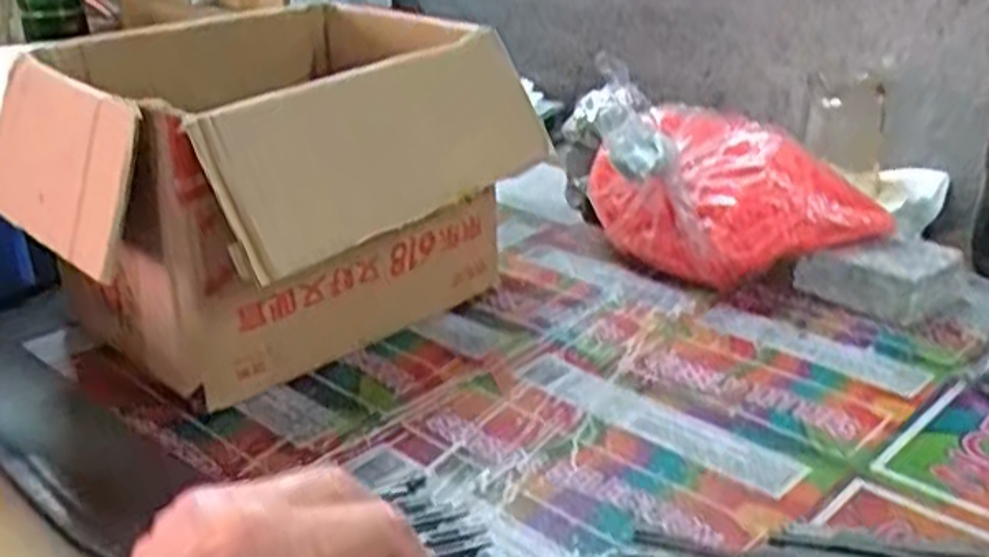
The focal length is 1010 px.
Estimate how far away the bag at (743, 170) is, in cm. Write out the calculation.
Opposite edges: (576, 102), (886, 236)
True span ≈ 20.8 cm
Span in pixels = √((886 - 576)² + (236 - 102)²) = 338 px
Depth = focal length · true span / span in pixels = 1010 · 20.8 / 338 = 62.2 cm
